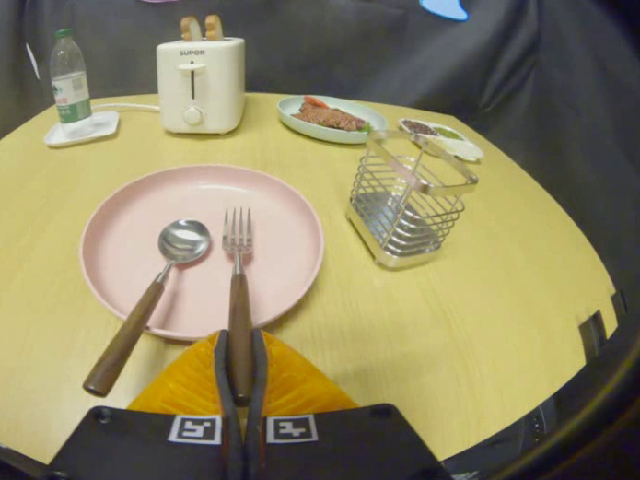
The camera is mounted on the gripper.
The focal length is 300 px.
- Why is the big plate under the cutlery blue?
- The big plate isn't blue; it's pink.
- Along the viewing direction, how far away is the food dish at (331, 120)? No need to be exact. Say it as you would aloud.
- Forty-four centimetres.
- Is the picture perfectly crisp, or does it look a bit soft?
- A bit soft
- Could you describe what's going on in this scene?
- A gripper with orange fingers is at the handle of a fork, which rests on a pink plate beside a spoon. Around them on a light wooden-looking table are a toaster, a bottle, a metal wire rack and dishes of food. Dark material hangs behind the table.
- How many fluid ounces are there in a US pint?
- 16 fluid ounces
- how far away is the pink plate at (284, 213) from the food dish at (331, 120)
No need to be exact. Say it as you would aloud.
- Twenty-four centimetres.
